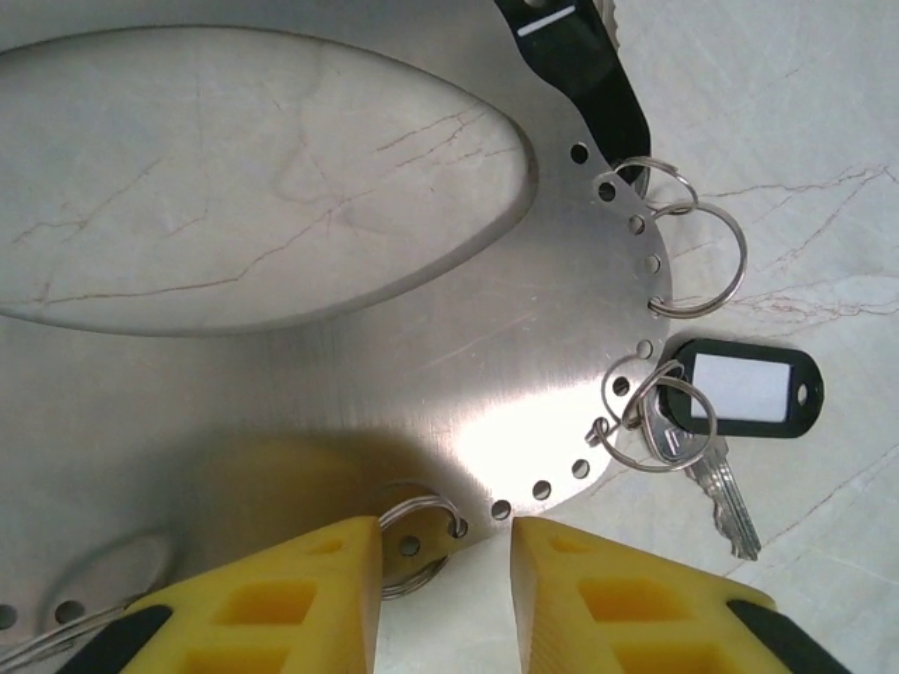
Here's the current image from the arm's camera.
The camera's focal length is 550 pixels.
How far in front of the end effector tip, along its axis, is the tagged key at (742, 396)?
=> 4.1 cm.
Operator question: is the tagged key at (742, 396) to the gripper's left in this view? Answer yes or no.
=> No.
